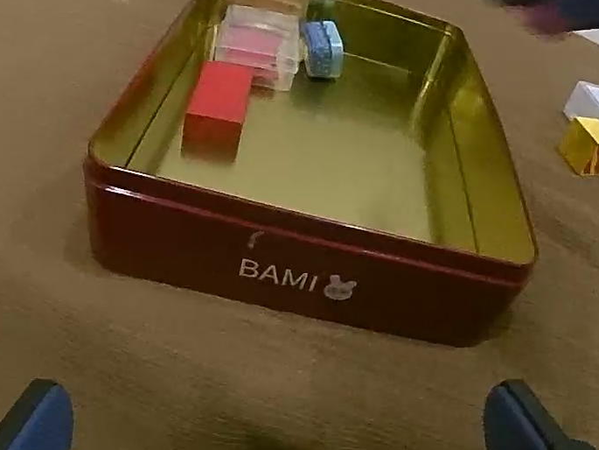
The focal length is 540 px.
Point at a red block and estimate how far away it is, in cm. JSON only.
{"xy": [217, 108], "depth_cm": 28.2}
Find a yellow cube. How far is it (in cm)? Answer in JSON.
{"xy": [590, 148], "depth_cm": 33.1}
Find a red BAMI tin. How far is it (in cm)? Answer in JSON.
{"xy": [367, 199], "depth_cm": 28.5}
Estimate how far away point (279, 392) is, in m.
0.204
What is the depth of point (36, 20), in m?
0.361
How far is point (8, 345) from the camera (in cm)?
22.3
